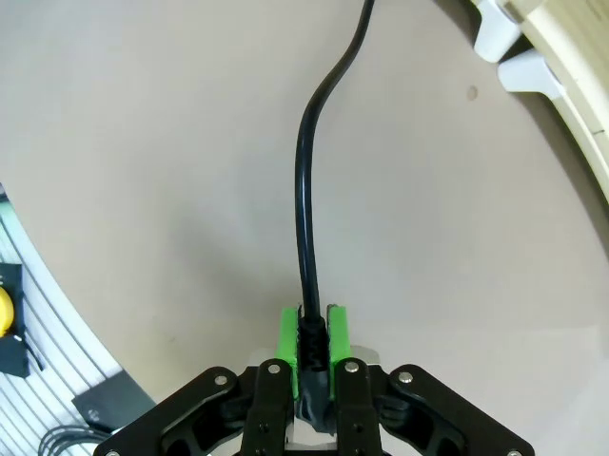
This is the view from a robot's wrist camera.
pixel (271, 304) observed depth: 22.8 cm.
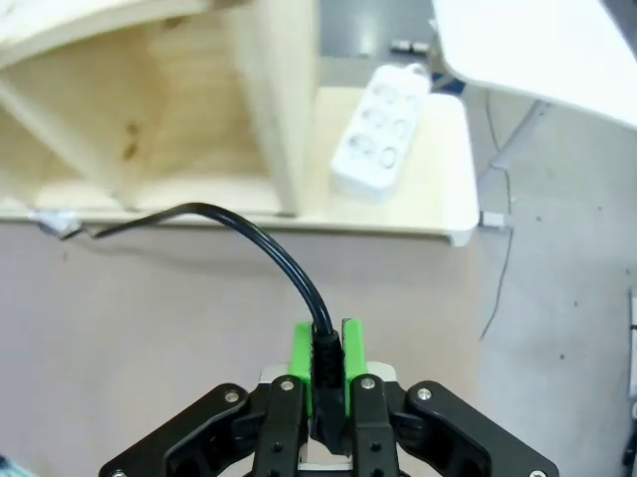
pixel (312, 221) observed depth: 39.7 cm.
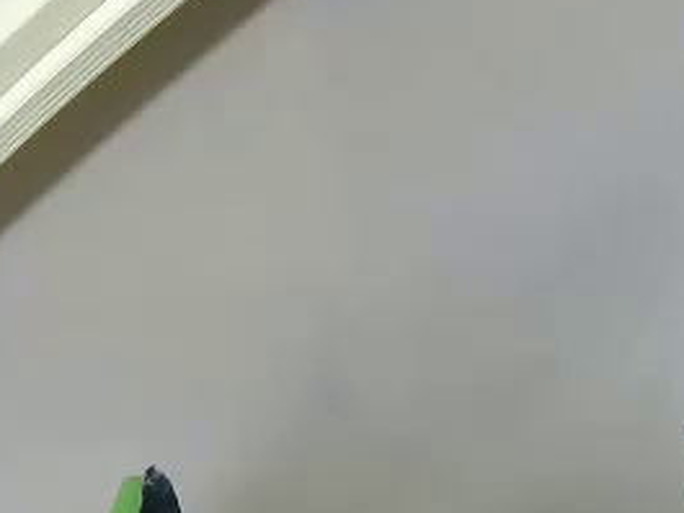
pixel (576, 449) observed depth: 23.7 cm.
